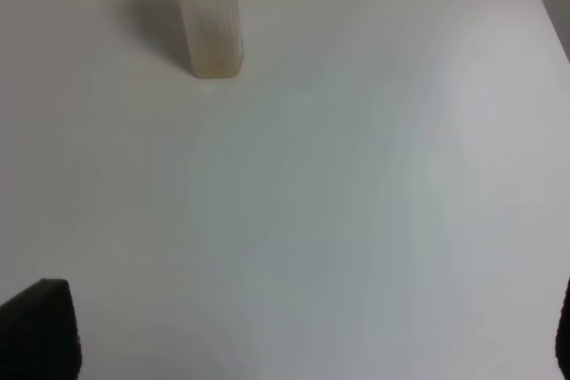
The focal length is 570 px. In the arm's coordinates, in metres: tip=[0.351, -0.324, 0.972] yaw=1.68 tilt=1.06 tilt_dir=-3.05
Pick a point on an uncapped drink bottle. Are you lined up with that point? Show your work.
Uncapped drink bottle: at (206, 20)
Where the gripper would land, going straight down: below the image
Gap right in the image ~ -0.073 m
Gap up in the image ~ 0.330 m
Image right, in the arm's axes = (cos(yaw), sin(yaw)) = (cos(1.68), sin(1.68)) = (-0.109, 0.994)
Image up, in the arm's axes = (-sin(yaw), cos(yaw)) = (-0.994, -0.109)
Move = gap right * image right + gap up * image up = -0.073 * (-0.109, 0.994) + 0.330 * (-0.994, -0.109) = (-0.320, -0.109) m
New position = tip + move = (0.351, -0.324) + (-0.320, -0.109) = (0.031, -0.433) m
Distance to move = sqrt((-0.320)**2 + (-0.109)**2) = 0.338 m
Lined up (within 0.02 m)? 0.338 >= 0.02, so no
